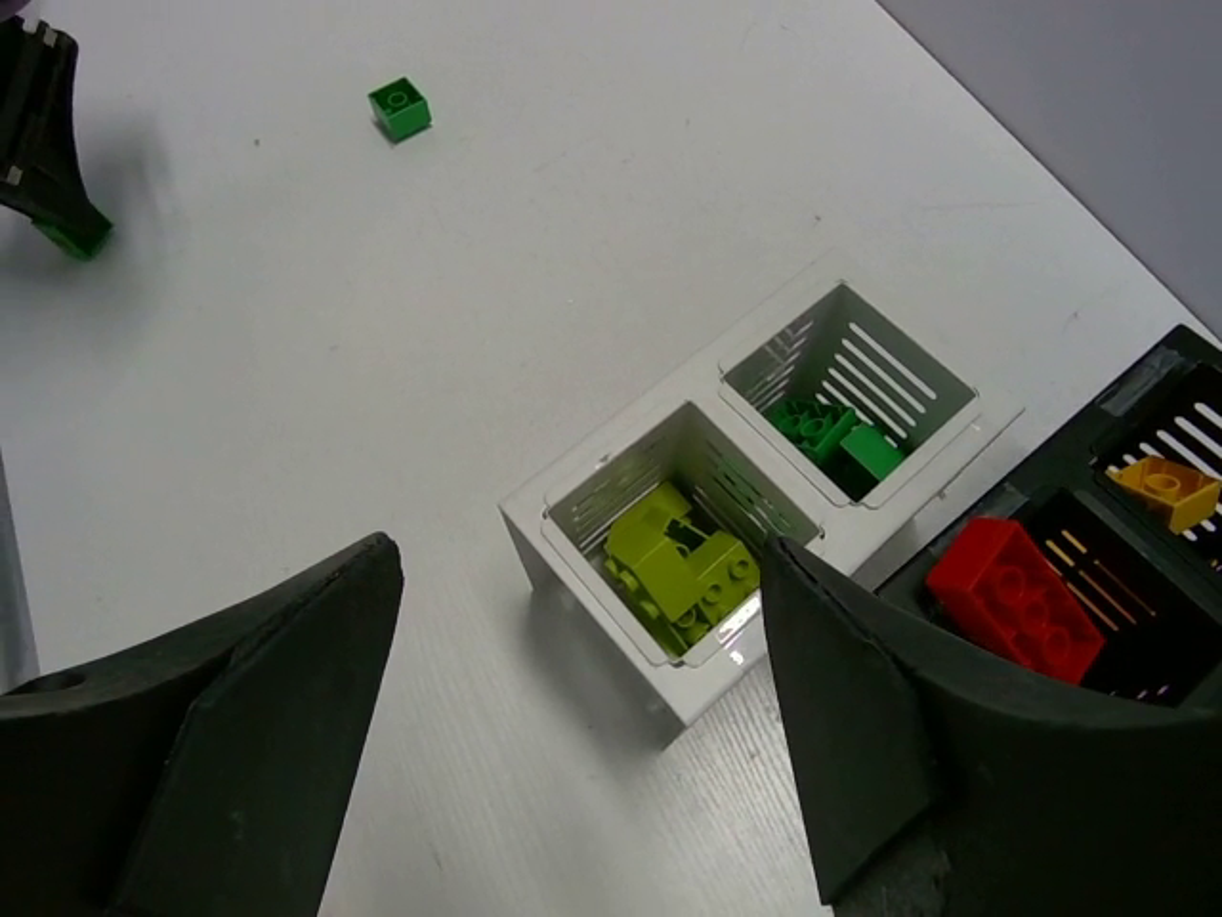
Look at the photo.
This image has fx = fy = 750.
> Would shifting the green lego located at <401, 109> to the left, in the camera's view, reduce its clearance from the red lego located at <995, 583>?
no
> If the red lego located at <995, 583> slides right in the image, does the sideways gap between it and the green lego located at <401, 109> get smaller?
no
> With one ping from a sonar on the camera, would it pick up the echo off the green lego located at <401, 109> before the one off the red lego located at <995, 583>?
no
